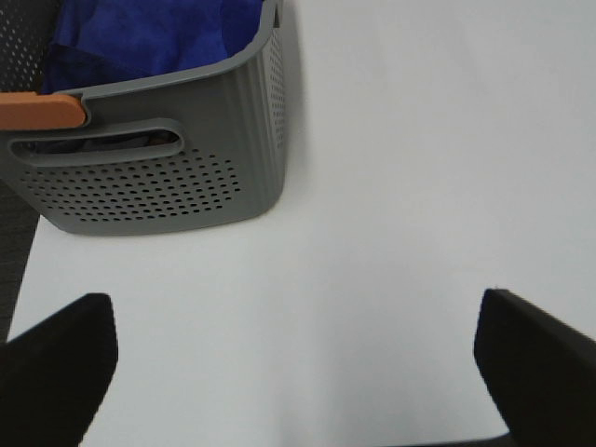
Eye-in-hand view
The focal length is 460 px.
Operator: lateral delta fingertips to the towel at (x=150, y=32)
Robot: 14.1 cm left
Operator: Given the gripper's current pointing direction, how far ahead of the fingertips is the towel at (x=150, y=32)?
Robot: 39.7 cm
